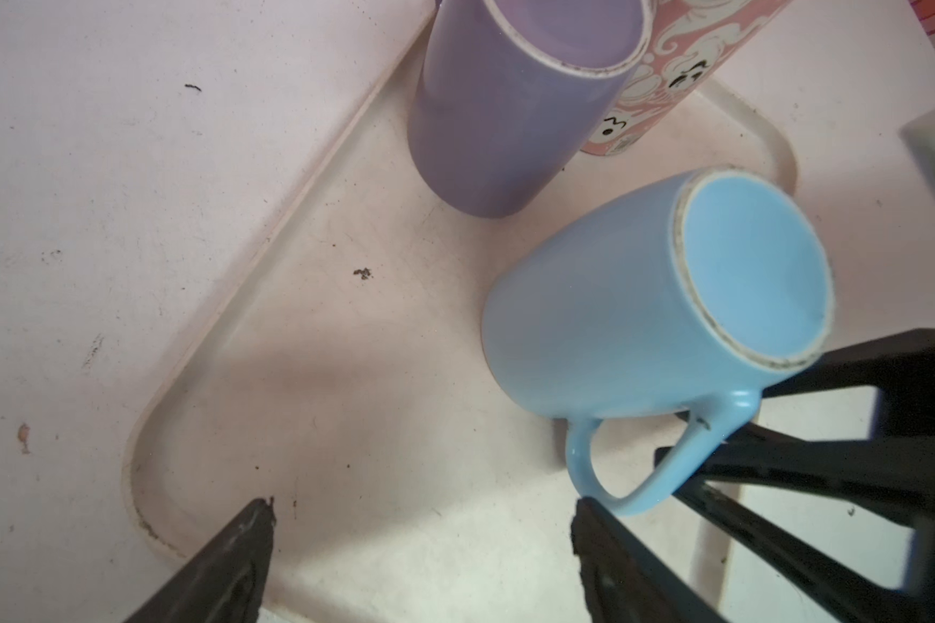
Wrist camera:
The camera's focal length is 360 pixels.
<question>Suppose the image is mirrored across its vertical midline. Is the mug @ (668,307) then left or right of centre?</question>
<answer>left</answer>
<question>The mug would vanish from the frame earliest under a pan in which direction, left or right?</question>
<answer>left</answer>
